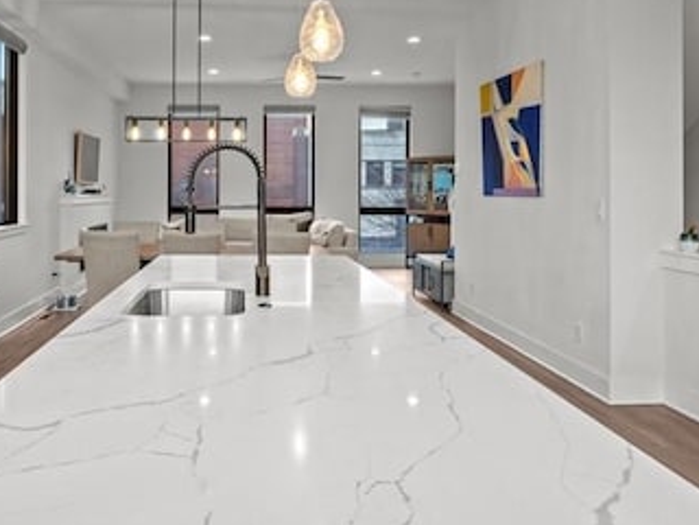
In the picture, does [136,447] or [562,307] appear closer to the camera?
[136,447]

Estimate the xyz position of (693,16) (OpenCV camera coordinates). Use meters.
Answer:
(2.12, -1.55, 4.82)

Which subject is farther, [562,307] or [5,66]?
[5,66]

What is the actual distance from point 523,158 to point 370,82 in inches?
217

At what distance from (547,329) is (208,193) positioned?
650 centimetres

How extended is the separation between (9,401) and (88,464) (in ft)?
1.01

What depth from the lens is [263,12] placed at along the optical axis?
20.1ft

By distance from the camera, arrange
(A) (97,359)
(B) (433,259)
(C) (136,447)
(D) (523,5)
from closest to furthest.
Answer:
1. (C) (136,447)
2. (A) (97,359)
3. (D) (523,5)
4. (B) (433,259)

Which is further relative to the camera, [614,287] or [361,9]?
[361,9]

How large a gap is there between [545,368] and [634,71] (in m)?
2.00

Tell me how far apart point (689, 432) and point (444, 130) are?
294 inches

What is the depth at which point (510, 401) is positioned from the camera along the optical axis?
4.00 ft

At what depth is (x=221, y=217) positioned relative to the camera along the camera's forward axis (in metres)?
10.1

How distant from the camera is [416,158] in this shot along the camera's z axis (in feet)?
34.6

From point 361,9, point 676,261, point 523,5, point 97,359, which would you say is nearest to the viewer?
point 97,359

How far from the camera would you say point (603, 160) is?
4.26 m

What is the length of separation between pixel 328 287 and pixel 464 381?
117 centimetres

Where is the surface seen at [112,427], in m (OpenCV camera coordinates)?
(-0.33, 0.23, 1.01)

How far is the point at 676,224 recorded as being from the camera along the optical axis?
433cm

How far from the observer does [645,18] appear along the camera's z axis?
4.17m

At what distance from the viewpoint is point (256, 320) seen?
1831 mm

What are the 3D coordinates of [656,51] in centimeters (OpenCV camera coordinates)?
(165, -116, 420)

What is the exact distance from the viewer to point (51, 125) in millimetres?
6807
